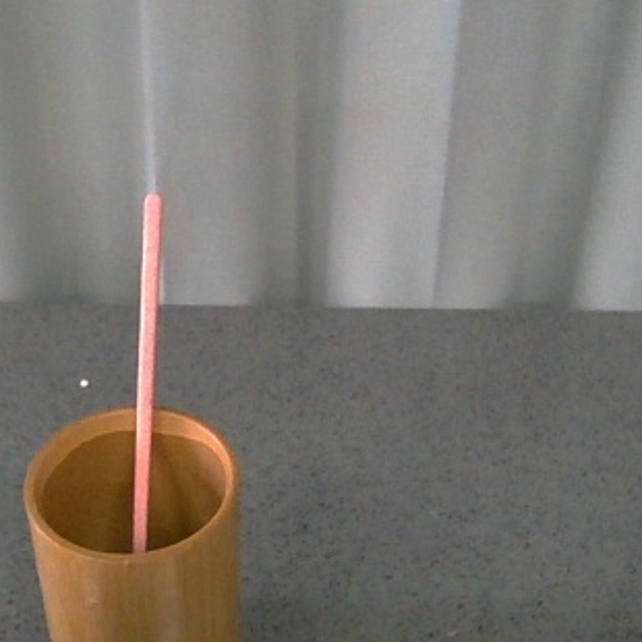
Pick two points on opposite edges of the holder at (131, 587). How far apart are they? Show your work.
Physical size ≈ 7.5 cm
Edges: (39, 571), (240, 568)
Size in the image = √((240 - 39)² + (571 - 568)²) = 201 px
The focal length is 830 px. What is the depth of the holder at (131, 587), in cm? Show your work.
Depth = focal length × physical size / size in the image = 830 × 7.5 / 201 = 31.0 cm
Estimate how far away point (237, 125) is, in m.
0.573
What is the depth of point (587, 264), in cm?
63.3
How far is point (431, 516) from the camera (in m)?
0.457
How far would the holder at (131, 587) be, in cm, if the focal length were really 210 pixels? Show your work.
Depth = focal length × physical size / size in the image = 210 × 7.5 / 201 = 7.8 cm
